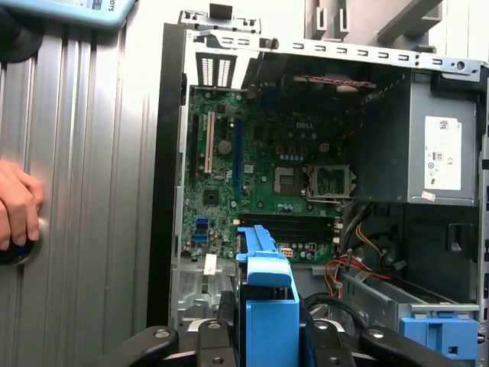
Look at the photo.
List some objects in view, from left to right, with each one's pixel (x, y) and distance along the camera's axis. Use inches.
green motherboard: [249, 162], 17.3 in
black rounded object: [387, 258], 18.2 in
gray power supply: [414, 144], 12.5 in

